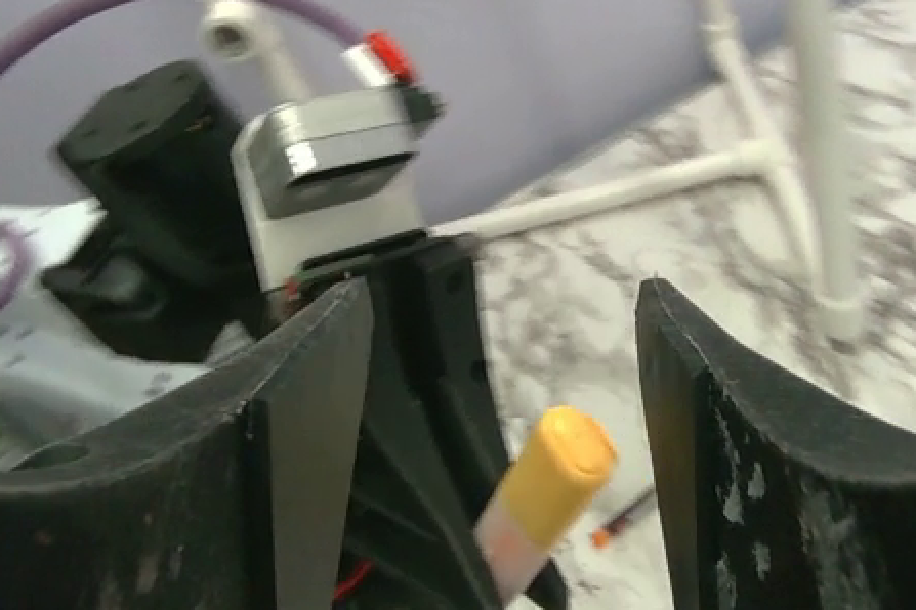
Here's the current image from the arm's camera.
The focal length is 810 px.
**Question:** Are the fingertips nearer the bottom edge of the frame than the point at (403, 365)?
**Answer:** no

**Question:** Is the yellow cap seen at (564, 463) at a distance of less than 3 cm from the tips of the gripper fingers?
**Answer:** no

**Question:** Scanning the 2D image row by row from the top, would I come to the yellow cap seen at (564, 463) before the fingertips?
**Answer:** no

